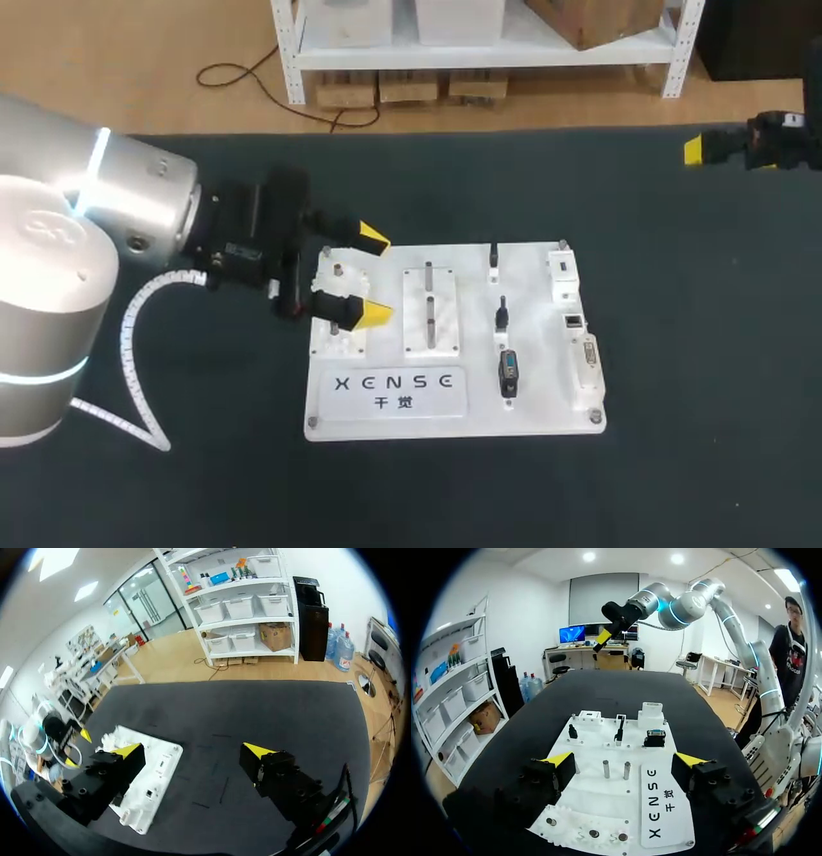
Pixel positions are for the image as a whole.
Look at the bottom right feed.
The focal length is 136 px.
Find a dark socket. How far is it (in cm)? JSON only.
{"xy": [656, 738], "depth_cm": 23.8}
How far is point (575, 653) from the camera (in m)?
2.775
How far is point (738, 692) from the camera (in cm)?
246.0
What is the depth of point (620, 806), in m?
0.151
